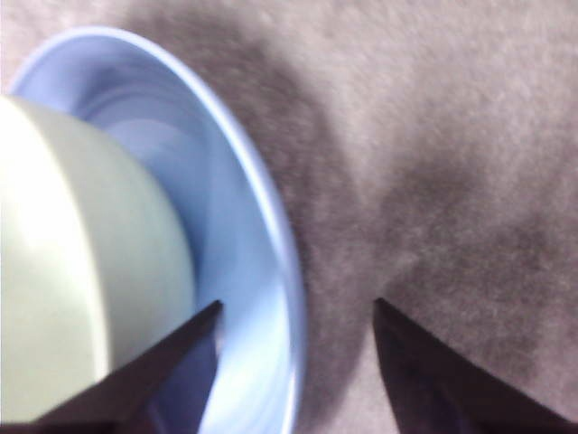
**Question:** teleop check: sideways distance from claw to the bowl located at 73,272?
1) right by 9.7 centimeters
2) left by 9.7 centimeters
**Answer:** 2)

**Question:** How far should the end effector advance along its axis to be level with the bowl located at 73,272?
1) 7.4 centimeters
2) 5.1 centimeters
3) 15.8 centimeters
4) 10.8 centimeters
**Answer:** 2)

